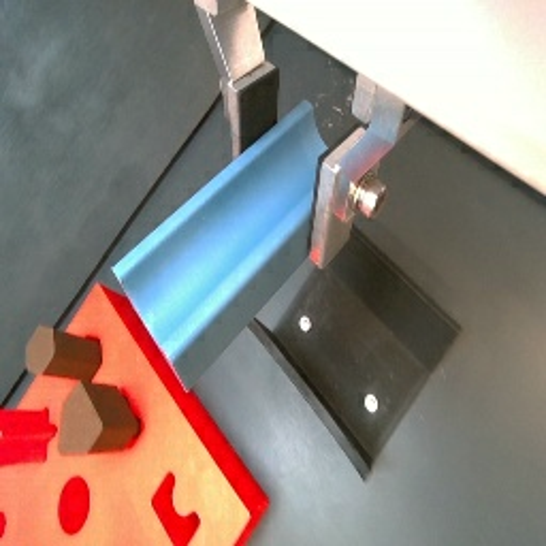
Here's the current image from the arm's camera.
(1) The point at <344, 440> and the point at <397, 502>: which of them is farther from the lens?
Solution: point at <397, 502>
(2) Pick the farther one: the point at <195, 205> or the point at <193, 124>.
Solution: point at <193, 124>
(3) Which is farther away in this picture, the point at <195, 242> or the point at <105, 419>?
Solution: point at <105, 419>
